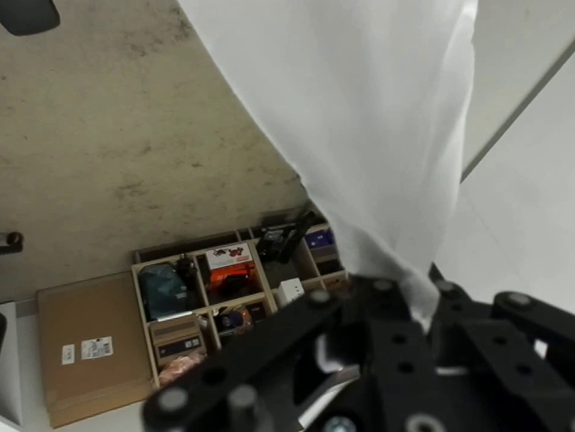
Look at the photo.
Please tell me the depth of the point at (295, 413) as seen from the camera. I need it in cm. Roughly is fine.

11cm

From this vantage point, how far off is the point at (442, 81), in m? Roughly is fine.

0.15m

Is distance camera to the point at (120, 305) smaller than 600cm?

yep

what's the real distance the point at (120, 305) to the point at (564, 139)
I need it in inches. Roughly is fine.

109in

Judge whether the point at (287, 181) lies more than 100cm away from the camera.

yep

